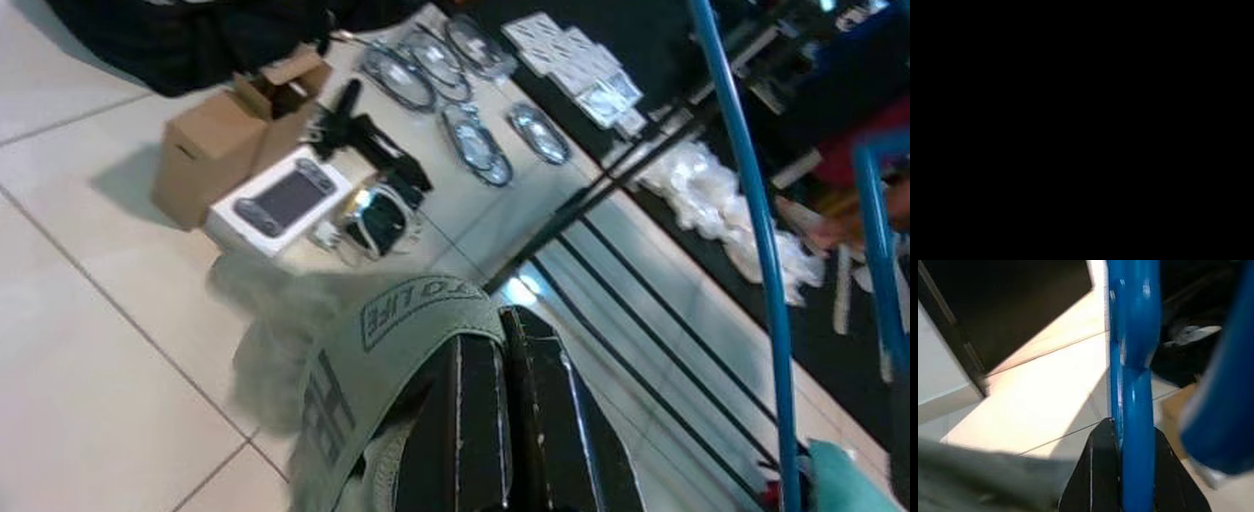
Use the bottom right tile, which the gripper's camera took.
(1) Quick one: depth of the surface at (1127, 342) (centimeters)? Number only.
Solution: 6.7
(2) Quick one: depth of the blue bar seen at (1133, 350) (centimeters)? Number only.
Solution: 6.7
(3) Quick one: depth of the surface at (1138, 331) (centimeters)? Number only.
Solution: 6.5
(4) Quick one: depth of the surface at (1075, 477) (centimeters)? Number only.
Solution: 7.8
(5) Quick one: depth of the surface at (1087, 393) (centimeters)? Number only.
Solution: 114.8
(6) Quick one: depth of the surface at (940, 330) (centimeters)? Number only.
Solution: 106.1
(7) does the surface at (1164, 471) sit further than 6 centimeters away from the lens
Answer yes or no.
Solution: yes
